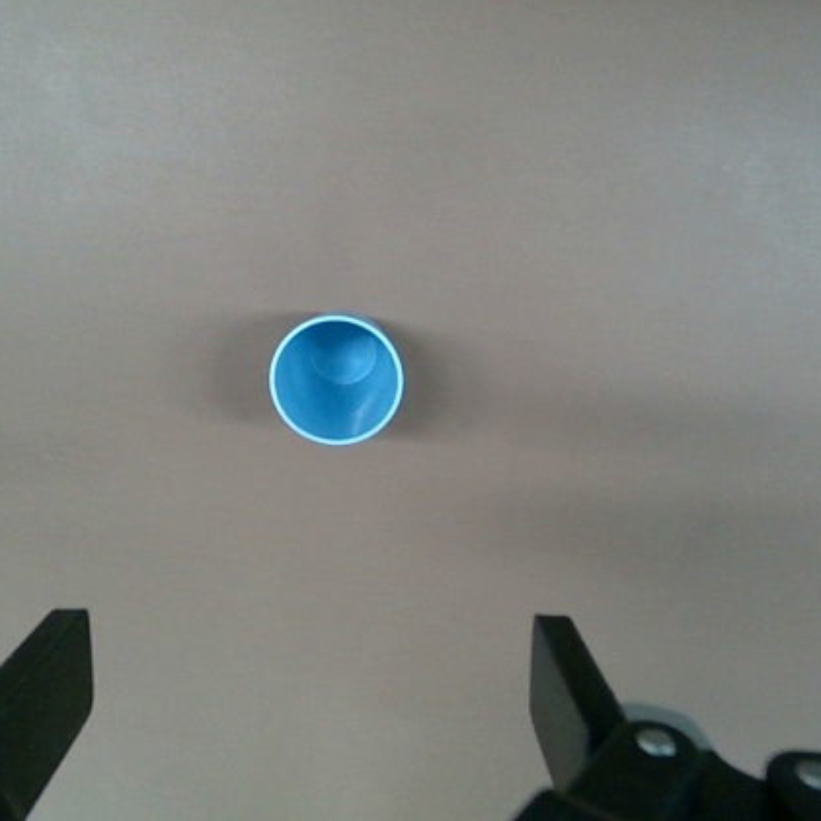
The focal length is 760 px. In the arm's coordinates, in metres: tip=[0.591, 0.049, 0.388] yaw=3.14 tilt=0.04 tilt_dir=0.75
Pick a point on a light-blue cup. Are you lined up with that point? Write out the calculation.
Light-blue cup: at (338, 381)
Spot straight below the gripper: (364, 360)
Offset right in the picture ≈ -0.019 m
Offset up in the picture ≈ -0.015 m
Picture right, in the arm's axes = (cos(yaw), sin(yaw)) = (cos(3.14), sin(3.14)) = (-1.000, 0.002)
Picture up, in the arm's axes = (-sin(yaw), cos(yaw)) = (-0.002, -1.000)
Move = offset right × picture right + offset up × picture up = -0.019 × (-1.000, 0.002) + (-0.015) × (-0.002, -1.000) = (0.019, 0.015) m
Target = tip + move = (0.591, 0.049) + (0.019, 0.015) = (0.610, 0.064) m
Length of the move = √(0.019² + 0.015²) = 0.024 m
Lined up (within 0.02 m)? 0.024 ≥ 0.02, so no
